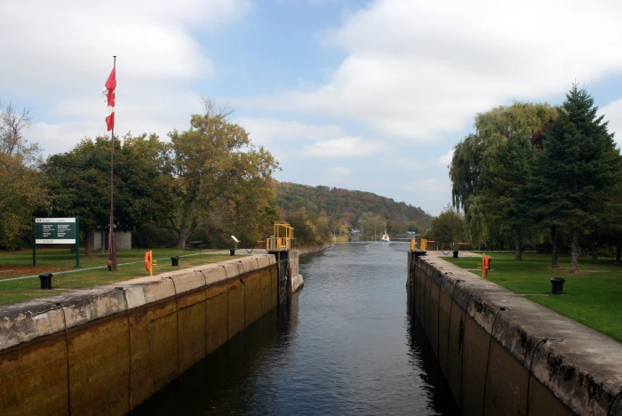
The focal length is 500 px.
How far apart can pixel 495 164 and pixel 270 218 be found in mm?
28804

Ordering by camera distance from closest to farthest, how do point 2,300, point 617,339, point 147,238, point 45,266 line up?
point 617,339, point 2,300, point 45,266, point 147,238

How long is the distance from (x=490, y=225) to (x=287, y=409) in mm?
26201

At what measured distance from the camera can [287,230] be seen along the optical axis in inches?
1538

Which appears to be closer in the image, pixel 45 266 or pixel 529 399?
pixel 529 399

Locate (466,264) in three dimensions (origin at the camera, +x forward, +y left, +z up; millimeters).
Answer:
(27073, -8382, -3061)

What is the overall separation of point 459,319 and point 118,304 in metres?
9.35

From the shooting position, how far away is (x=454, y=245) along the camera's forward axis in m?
43.6

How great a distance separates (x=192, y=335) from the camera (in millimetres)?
16279

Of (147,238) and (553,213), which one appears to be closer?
(553,213)

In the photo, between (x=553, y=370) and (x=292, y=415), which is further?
(x=292, y=415)

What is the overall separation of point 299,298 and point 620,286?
1899cm

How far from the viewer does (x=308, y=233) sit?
79.8 m

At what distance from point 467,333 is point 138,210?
70.5ft

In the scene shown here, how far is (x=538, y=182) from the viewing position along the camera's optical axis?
2263cm

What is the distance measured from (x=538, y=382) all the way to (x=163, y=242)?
146ft

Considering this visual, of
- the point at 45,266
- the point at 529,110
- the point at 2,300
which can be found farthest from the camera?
the point at 529,110

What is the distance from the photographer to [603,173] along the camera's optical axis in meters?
20.0

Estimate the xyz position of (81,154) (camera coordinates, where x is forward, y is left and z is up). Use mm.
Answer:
(29214, 13593, 3176)

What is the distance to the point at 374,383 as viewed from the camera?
1482 centimetres

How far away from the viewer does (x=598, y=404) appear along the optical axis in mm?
5668

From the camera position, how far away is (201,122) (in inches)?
1783

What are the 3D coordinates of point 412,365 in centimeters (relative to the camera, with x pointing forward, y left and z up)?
(1696, -347, -539)
